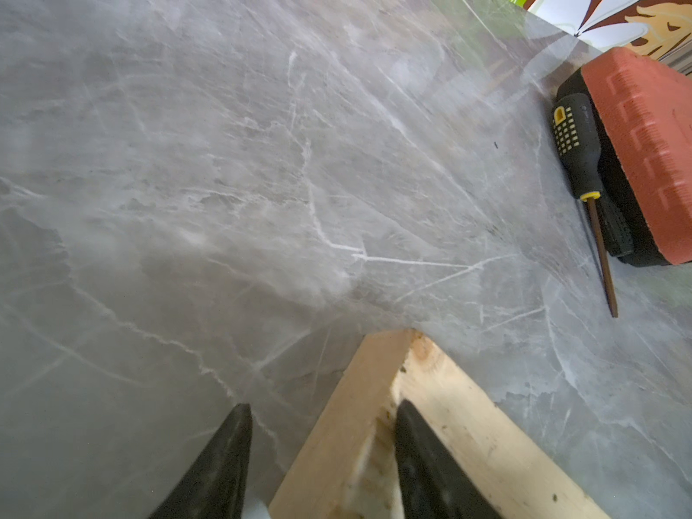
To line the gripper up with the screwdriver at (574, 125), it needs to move 23.1 cm to the right.
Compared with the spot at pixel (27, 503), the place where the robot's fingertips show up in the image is higher.
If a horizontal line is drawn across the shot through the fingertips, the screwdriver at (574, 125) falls above it.
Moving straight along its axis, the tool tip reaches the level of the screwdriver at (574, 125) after 22.4 cm.
